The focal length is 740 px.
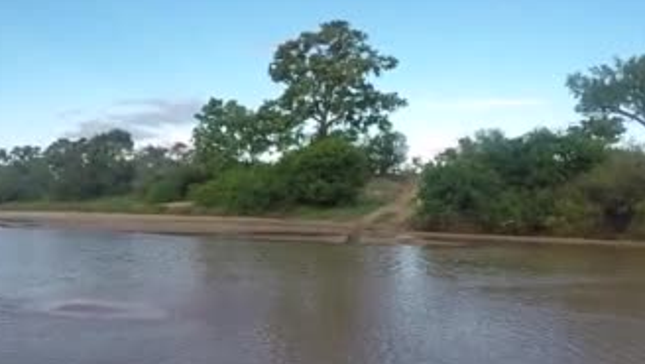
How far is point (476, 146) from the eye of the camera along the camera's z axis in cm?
3597

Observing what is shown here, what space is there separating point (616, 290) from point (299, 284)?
648 cm

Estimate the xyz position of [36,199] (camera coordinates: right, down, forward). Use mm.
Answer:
(-24021, 1621, 65731)

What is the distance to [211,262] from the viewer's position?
19.5 metres

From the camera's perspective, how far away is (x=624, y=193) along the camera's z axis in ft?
101

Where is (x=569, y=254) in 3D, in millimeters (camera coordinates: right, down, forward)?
(8002, 2345, 23423)

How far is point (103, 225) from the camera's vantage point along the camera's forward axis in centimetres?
4035

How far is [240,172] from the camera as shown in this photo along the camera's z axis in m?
48.1

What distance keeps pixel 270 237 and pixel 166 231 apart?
6.87 meters

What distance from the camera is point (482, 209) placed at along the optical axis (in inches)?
1313

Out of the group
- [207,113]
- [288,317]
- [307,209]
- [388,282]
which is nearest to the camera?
[288,317]

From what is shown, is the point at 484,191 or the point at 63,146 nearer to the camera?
the point at 484,191

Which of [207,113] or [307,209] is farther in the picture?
[207,113]

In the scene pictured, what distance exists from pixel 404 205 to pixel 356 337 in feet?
104

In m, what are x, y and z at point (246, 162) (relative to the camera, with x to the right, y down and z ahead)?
(-5.10, -1.29, 52.05)

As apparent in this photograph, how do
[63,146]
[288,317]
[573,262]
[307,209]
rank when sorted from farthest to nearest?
1. [63,146]
2. [307,209]
3. [573,262]
4. [288,317]

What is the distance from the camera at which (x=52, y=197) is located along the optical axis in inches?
2534

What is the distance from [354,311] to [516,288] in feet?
15.0

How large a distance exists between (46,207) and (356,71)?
86.5 ft

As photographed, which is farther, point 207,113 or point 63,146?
point 63,146

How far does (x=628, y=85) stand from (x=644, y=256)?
59.9 feet

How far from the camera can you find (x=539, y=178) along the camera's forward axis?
3329 centimetres

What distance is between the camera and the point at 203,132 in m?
54.7
